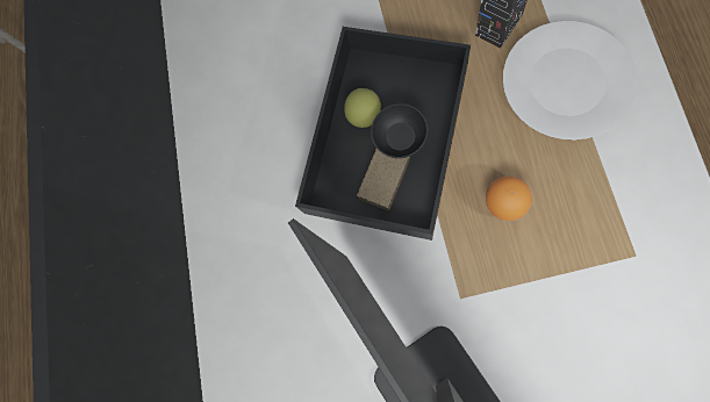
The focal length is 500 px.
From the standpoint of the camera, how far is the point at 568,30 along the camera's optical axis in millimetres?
1002

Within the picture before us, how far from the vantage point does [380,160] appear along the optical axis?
3.189 feet

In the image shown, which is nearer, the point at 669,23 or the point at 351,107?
the point at 351,107

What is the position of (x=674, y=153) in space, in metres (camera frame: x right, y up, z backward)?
(0.610, 0.090, -0.932)

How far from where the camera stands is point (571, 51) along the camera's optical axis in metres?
1.001

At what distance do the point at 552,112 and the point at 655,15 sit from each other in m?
1.380

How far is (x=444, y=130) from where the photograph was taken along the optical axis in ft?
3.292

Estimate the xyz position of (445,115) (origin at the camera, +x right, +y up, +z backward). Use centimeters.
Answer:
(18.5, 17.4, -101.0)

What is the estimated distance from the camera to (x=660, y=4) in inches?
76.85

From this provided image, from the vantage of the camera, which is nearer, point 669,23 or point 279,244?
point 279,244

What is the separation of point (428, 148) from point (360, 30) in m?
0.272

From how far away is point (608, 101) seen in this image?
964mm

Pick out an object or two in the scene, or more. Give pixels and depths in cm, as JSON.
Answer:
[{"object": "bowl", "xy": [399, 130], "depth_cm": 97.8}, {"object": "plate", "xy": [569, 80], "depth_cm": 98.8}, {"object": "box", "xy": [382, 180], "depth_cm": 96.3}, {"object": "monitor", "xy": [434, 361], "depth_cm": 90.5}]

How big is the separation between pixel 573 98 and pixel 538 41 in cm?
13.9

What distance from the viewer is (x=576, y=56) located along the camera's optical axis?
997 millimetres

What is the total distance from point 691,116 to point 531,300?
1416mm

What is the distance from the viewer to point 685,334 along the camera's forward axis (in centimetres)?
86.4
